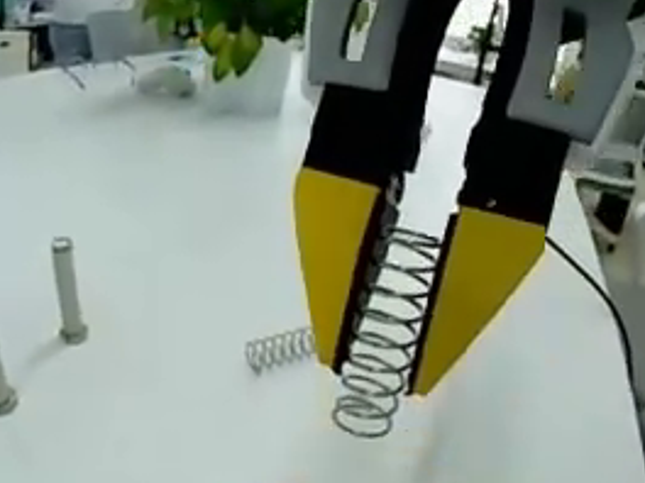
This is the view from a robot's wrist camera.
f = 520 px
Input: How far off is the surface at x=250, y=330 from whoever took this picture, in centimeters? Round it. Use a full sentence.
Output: Seen from the camera, the surface at x=250, y=330 lies at a depth of 29 centimeters.
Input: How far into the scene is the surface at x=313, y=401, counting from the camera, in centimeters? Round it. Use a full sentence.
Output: Looking through the camera, the surface at x=313, y=401 is about 24 centimeters away.
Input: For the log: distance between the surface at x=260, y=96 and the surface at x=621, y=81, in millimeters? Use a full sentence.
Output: The direct distance between the surface at x=260, y=96 and the surface at x=621, y=81 works out to 742 millimeters.
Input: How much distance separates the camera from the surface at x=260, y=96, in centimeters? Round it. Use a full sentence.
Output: From the viewpoint of this photo, the surface at x=260, y=96 is 80 centimeters away.
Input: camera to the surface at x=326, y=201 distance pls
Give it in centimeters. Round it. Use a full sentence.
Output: Along the camera's viewing axis, the surface at x=326, y=201 is 12 centimeters out.
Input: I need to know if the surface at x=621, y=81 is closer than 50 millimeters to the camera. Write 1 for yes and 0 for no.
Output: 0
